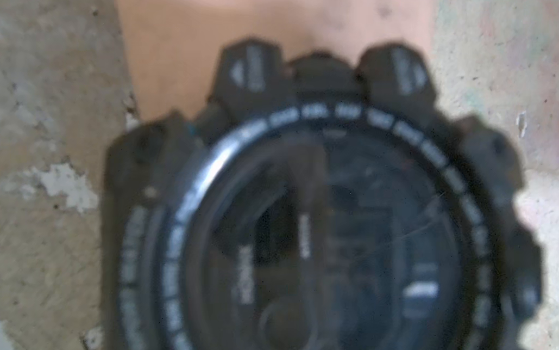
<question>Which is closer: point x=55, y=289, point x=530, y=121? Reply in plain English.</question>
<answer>Point x=55, y=289 is in front.</answer>
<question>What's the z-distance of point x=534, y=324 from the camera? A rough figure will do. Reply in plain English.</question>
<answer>About 16 centimetres from the camera.</answer>
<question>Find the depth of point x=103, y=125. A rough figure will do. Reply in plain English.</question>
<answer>The camera is 9 centimetres from point x=103, y=125.</answer>
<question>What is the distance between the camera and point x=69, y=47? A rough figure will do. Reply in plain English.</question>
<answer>Approximately 9 centimetres.</answer>
